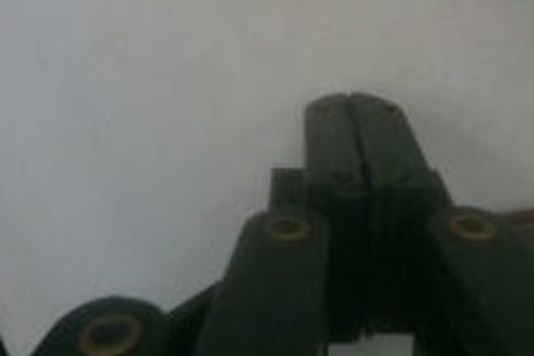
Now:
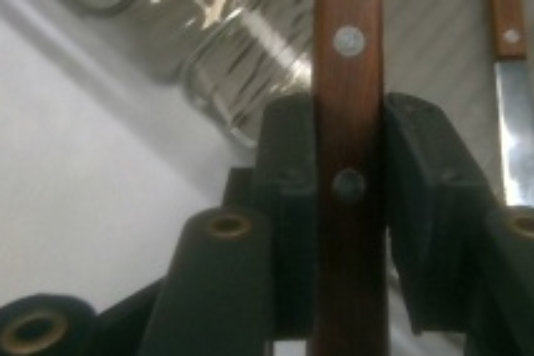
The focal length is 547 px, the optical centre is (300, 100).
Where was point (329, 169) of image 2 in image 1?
moved
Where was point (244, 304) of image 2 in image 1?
on the gripper
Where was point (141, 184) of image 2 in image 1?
out of view
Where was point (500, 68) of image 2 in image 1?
out of view
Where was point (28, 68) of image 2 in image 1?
out of view
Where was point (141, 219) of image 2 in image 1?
out of view
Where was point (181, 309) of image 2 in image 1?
on the gripper
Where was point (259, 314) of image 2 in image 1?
on the gripper
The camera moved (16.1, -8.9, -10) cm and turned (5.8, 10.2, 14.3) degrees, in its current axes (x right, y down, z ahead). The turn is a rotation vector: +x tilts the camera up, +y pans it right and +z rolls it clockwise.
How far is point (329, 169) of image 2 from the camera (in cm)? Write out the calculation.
Same point in image 1: it moved, so can't triangulate
Depth ~ 8.8 cm
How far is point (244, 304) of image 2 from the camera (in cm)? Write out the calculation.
Same point in image 1: it moves with the camera, so can't triangulate
Depth ~ 5.4 cm
